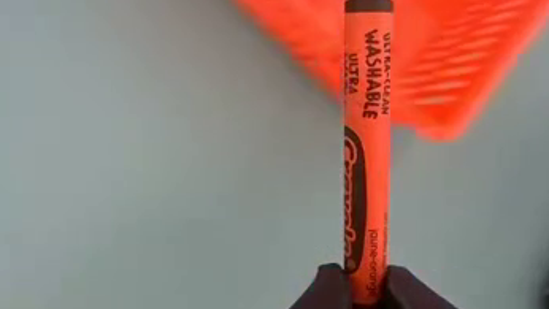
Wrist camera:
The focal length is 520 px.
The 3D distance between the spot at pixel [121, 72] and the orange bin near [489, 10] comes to 14.6 centimetres.
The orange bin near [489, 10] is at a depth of 21.0 centimetres.
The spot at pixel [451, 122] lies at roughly 16.1 centimetres from the camera.
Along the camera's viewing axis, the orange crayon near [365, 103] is 8.6 centimetres out.
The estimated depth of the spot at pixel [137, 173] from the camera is 18.6 centimetres.
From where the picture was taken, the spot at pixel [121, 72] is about 19.0 centimetres away.
